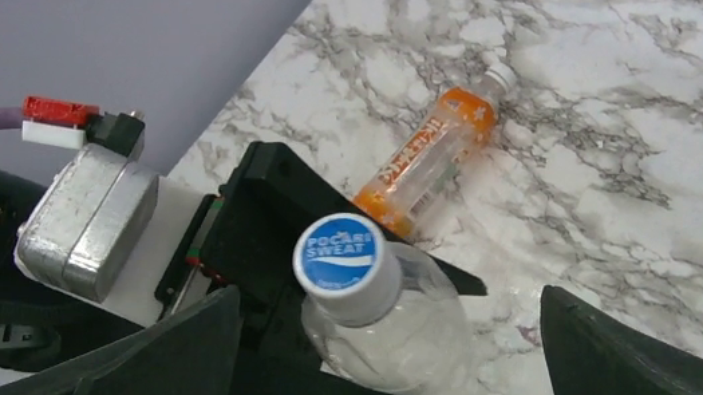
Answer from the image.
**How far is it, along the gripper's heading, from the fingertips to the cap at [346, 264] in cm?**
1.5 cm

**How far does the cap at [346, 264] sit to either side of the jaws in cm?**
left: 1.3 cm

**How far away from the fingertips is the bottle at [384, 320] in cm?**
3.8 cm

